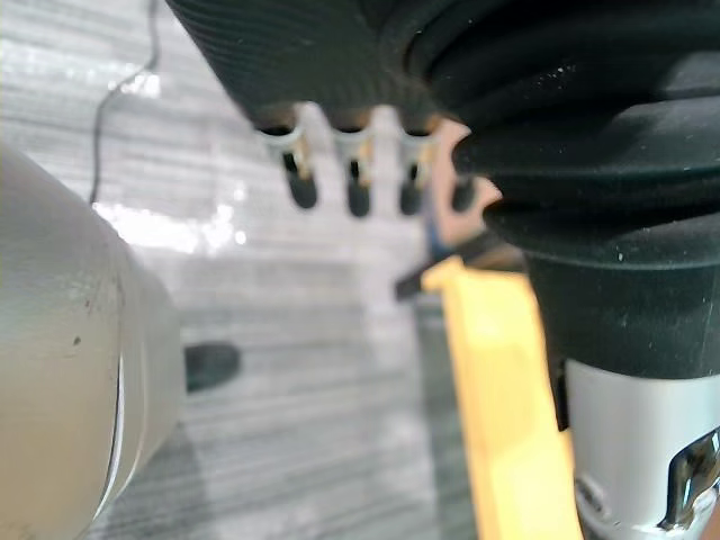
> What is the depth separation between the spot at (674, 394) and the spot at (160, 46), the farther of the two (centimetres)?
51.1
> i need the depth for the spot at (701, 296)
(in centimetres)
8.2
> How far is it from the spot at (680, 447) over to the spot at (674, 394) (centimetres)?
1.9
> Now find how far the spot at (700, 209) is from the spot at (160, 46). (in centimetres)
81.3
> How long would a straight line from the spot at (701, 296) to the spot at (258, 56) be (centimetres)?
13.6
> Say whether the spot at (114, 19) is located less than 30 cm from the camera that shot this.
No
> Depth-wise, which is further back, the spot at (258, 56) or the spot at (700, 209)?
spot at (258, 56)
